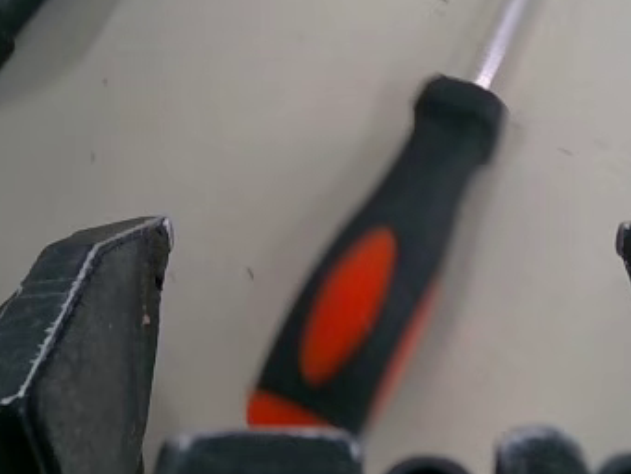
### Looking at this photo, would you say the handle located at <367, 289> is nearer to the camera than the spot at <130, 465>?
no

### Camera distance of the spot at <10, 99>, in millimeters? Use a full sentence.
The spot at <10, 99> is at a depth of 211mm.

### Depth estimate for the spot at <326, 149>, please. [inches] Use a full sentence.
The depth of the spot at <326, 149> is 7.5in.

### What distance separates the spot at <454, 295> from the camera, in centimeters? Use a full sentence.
Looking through the camera, the spot at <454, 295> is about 16.6cm away.

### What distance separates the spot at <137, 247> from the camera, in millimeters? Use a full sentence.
The camera is separated from the spot at <137, 247> by 91mm.

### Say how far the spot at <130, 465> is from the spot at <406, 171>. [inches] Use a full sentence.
distance from the spot at <130, 465> to the spot at <406, 171> is roughly 4.2in

